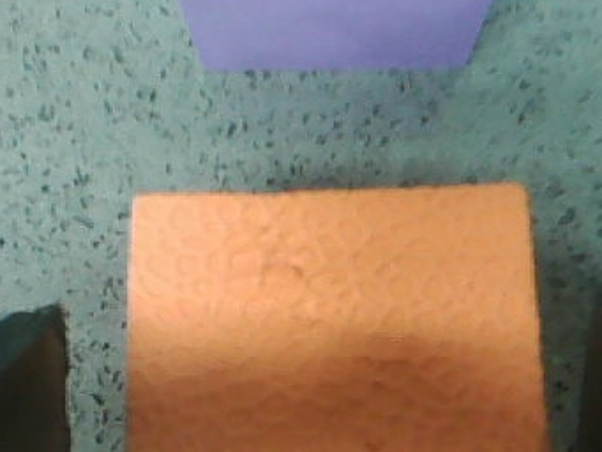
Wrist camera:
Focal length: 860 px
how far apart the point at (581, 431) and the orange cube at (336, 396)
34 millimeters.
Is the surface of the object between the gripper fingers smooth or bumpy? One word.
Bumpy
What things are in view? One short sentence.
An orange block-like object, part of a purple object, and dark gripper fingers at the edges.
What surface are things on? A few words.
A green surface with dark speckles
